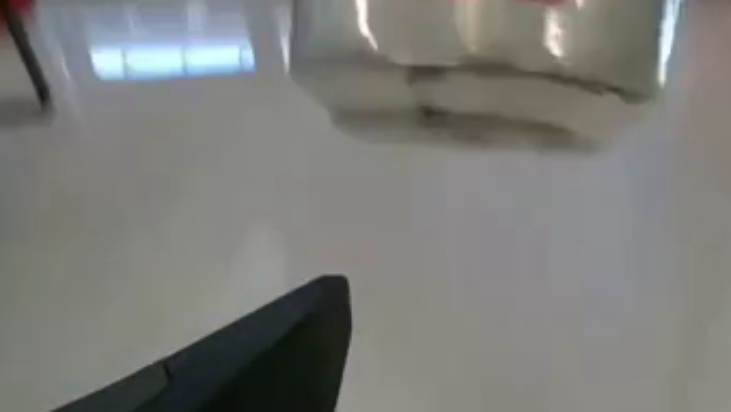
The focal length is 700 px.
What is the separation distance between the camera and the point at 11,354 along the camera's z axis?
0.262 meters

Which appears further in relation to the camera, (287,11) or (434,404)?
(287,11)

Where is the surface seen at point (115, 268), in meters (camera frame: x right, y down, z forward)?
(-0.096, 0.024, 0.294)

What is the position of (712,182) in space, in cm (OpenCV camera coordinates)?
(16.0, -1.1, 30.0)

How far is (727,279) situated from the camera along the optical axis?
0.820 feet

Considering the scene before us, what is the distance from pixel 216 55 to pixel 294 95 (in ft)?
0.271

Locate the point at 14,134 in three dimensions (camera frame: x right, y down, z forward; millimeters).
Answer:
(-177, -37, 391)

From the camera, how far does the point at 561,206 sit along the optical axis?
29.7 cm

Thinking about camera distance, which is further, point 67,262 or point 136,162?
point 136,162

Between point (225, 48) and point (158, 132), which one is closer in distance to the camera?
point (158, 132)

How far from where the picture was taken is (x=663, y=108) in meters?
0.357

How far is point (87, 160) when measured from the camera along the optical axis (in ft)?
1.189

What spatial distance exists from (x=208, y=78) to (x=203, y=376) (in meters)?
0.369

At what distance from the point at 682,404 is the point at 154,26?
41.9 cm

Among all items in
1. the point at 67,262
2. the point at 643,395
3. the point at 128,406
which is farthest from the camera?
the point at 67,262

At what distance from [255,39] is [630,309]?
314 mm

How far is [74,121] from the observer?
0.397m

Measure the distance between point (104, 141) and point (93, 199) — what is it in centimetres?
5.2

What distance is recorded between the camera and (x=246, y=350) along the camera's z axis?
3.27 inches

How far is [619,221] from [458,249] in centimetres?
7.1

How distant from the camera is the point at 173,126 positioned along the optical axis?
38.4cm

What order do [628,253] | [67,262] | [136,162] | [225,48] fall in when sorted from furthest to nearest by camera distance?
[225,48], [136,162], [67,262], [628,253]

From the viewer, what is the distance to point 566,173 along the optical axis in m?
0.316
